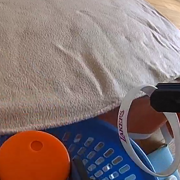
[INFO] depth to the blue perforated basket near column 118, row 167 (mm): 290
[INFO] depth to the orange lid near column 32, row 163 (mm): 105
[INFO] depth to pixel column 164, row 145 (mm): 606
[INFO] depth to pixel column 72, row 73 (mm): 228
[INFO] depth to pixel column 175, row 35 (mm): 431
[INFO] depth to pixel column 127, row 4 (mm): 435
